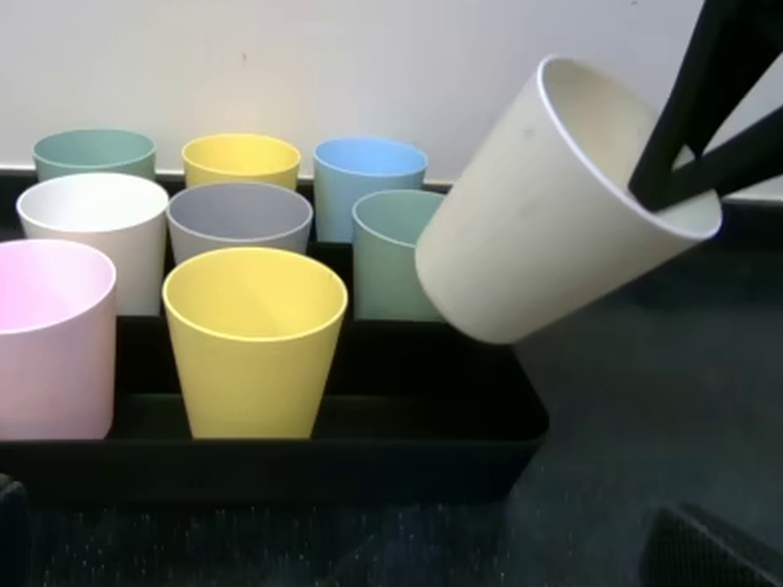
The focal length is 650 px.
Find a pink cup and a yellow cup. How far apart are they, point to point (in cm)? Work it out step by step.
Pink cup: pixel (18, 298), depth ≈ 27.9 cm
Yellow cup: pixel (252, 298), depth ≈ 29.4 cm
Offset in the image plane ≈ 10.0 cm
Depth offset = 29.4 − 27.9 = 1.5 cm
Distance = √(offset in the image plane² + depth offset²) = √(10.0² + 1.5²) = 10.1 cm
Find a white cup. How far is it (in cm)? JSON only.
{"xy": [98, 208], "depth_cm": 35.7}
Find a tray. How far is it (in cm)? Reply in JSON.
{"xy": [444, 412], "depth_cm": 34.2}
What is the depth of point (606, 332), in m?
0.42
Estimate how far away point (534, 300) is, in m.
0.21
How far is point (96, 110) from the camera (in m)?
0.45
